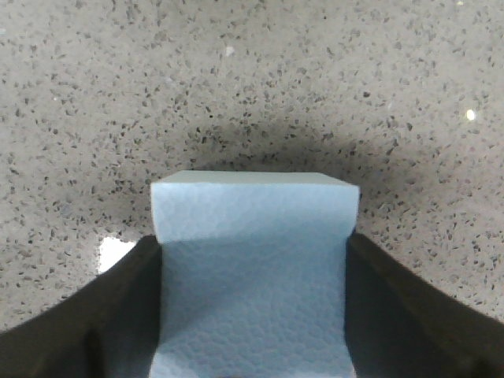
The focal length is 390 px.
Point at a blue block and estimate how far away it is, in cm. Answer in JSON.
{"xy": [253, 242], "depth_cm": 11.1}
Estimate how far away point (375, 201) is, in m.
0.176
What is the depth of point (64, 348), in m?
0.063
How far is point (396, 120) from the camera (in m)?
0.175
